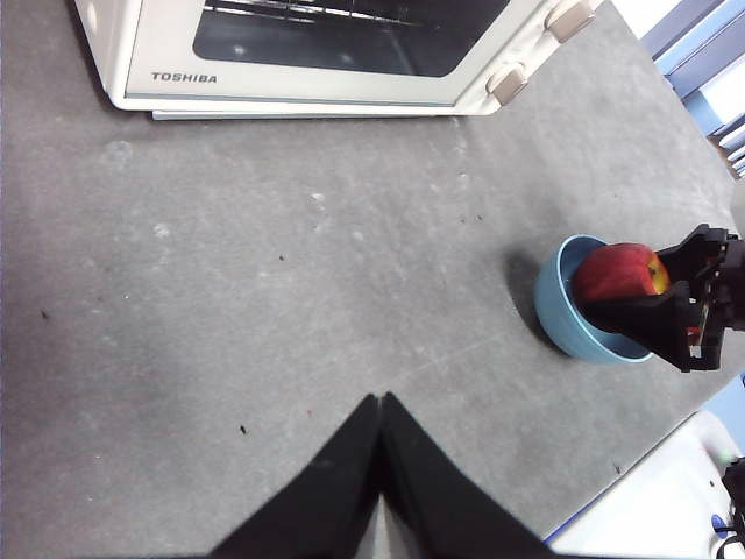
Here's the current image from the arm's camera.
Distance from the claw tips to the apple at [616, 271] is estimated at 37.3 cm.
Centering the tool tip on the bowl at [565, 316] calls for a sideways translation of 14.7 cm to the right.
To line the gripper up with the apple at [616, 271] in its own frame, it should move 19.3 cm to the right and 7.6 cm down.
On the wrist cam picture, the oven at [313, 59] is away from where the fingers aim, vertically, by 8.6 cm up.
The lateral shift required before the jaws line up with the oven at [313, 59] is 4.9 cm to the left.
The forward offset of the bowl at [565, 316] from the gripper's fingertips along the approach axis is 28.6 cm.
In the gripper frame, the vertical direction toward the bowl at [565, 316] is down.
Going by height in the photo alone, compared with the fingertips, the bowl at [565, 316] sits higher.
